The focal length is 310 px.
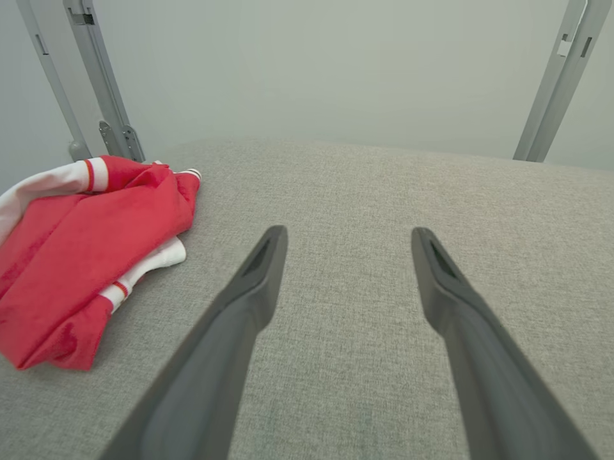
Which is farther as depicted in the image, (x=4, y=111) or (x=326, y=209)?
(x=4, y=111)

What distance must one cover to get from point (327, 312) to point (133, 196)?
18.5cm

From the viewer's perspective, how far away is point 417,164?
1.220 ft

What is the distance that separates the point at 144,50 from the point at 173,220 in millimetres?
664

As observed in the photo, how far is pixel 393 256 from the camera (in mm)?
240

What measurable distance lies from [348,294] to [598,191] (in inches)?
12.58

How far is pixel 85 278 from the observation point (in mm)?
196

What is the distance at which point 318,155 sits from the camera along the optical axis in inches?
15.66

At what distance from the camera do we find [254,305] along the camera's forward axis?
8.2cm

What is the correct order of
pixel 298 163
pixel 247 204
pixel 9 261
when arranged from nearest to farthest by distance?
pixel 9 261
pixel 247 204
pixel 298 163

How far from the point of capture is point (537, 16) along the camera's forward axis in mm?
499

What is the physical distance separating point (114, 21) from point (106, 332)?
2.527ft

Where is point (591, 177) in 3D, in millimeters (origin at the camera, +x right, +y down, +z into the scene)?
(357, -66, 350)

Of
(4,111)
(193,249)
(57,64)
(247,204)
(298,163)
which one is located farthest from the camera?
(57,64)

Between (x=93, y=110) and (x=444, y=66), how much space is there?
0.833m

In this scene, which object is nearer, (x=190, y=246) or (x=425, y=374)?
(x=425, y=374)

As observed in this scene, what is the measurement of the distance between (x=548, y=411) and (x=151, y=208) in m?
0.269

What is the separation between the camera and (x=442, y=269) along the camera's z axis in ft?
0.271

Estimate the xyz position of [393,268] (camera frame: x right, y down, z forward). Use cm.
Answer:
(6.5, 2.8, 23.0)

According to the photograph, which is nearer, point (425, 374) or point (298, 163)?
point (425, 374)

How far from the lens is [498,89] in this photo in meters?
0.587

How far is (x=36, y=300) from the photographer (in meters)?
0.178

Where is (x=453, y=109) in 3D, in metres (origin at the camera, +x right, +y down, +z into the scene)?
(0.313, -0.259, 0.632)
